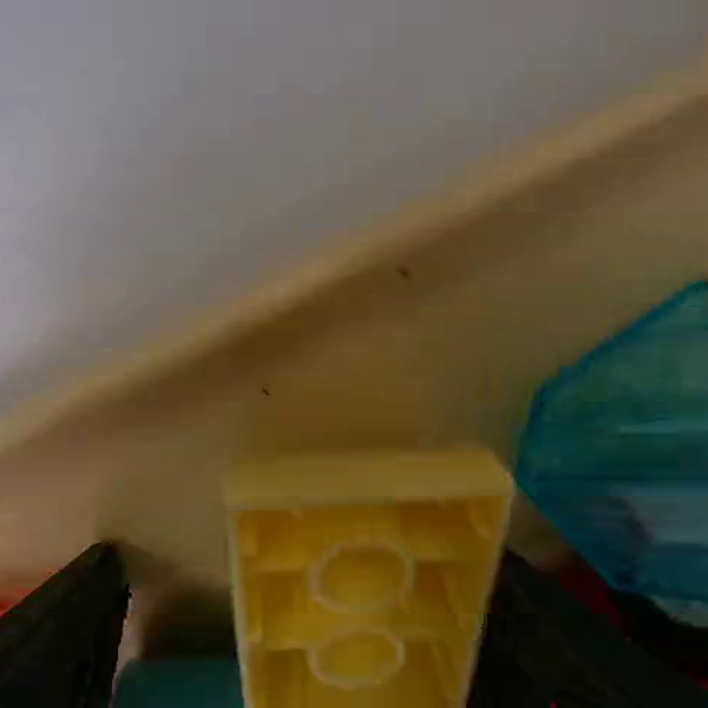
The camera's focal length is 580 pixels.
Is the yellow block at (359, 590) inside 5 centimetres of the manipulator's finger tips?
Answer:
Yep
